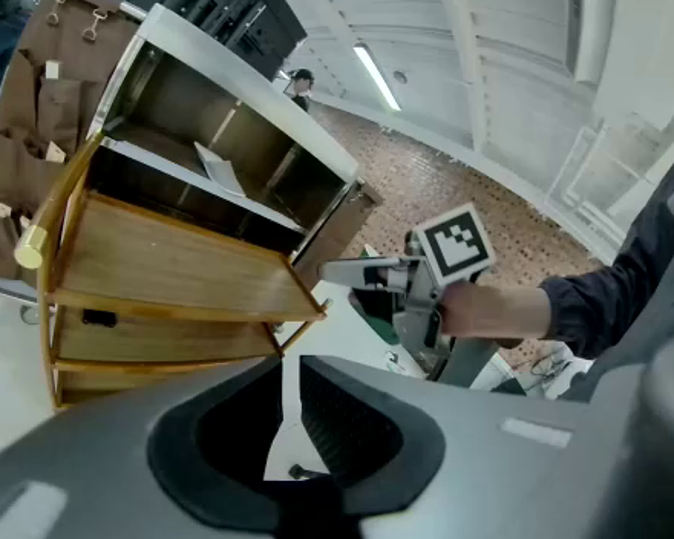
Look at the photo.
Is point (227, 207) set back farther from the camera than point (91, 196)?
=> yes
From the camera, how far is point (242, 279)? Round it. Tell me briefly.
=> About 56 centimeters.
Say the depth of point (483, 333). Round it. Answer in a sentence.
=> It's roughly 25 centimeters from the lens.
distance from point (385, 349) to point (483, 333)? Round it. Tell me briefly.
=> approx 248 centimeters
